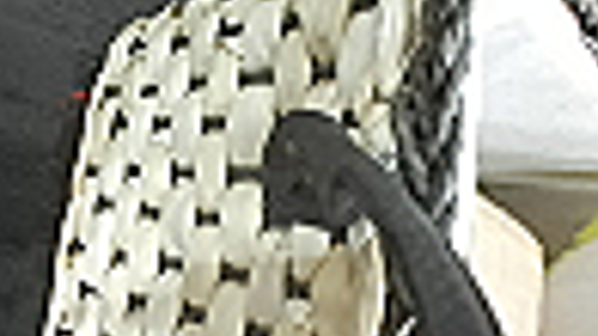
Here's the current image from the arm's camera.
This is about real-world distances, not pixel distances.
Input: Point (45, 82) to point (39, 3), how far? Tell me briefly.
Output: The real-world distance between point (45, 82) and point (39, 3) is approximately 119mm.
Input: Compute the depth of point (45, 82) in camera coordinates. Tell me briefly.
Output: The camera is separated from point (45, 82) by 819mm.
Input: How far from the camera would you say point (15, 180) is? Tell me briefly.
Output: The distance between the lens and point (15, 180) is 780mm.
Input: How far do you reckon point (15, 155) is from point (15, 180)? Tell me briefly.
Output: The estimated distance from point (15, 180) to point (15, 155) is 35mm.
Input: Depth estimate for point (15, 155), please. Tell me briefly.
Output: The camera is separated from point (15, 155) by 783mm.
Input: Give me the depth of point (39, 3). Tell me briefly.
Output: Point (39, 3) has a depth from the camera of 823mm.
